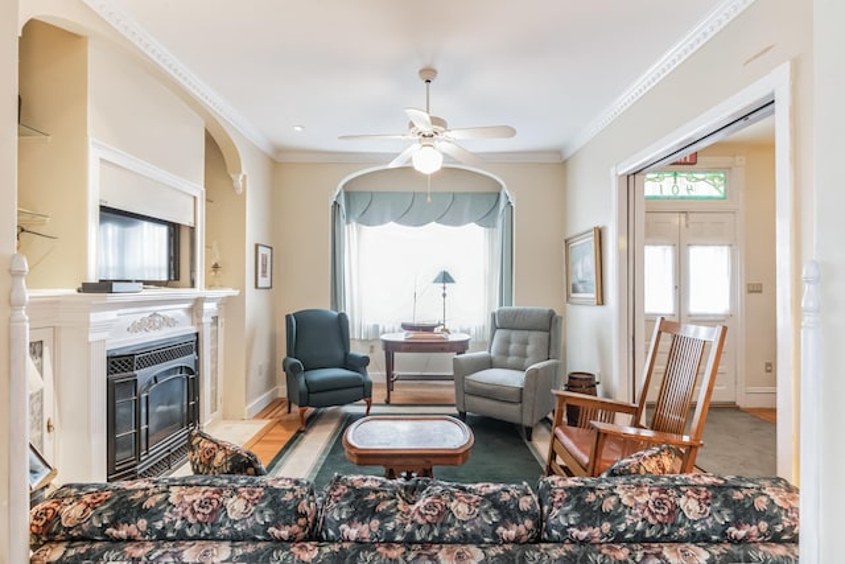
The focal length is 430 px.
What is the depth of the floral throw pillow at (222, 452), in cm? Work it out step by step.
Opposite edges: (189, 461), (261, 463)
Physical size ≈ 21.9 cm
Size in the image = sqrt((261 - 189)^2 + (463 - 461)^2) = 72 px
Depth = focal length * physical size / size in the image = 430 * 21.9 / 72 = 130.8 cm
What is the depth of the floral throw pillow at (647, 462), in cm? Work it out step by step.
Opposite edges: (601, 474), (680, 472)
Physical size ≈ 23.3 cm
Size in the image = sqrt((680 - 601)^2 + (474 - 472)^2) = 79 px
Depth = focal length * physical size / size in the image = 430 * 23.3 / 79 = 126.8 cm
